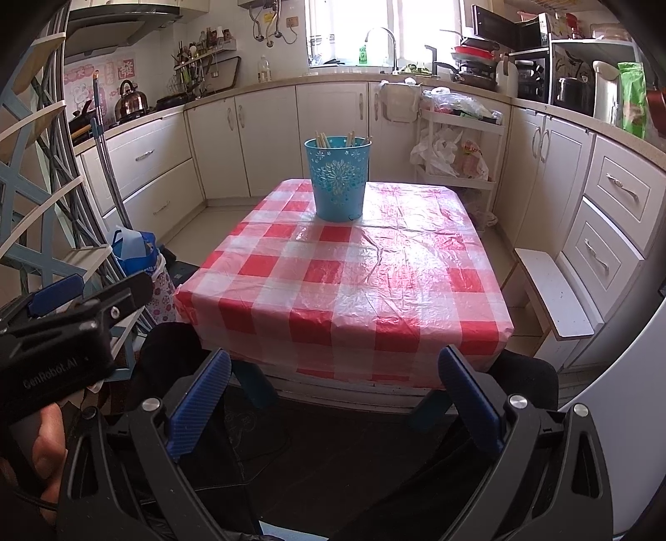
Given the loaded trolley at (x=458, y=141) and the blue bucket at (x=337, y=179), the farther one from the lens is the loaded trolley.
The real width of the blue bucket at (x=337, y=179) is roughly 113 millimetres.
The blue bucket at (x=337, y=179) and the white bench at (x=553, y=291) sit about 692 millimetres from each other.
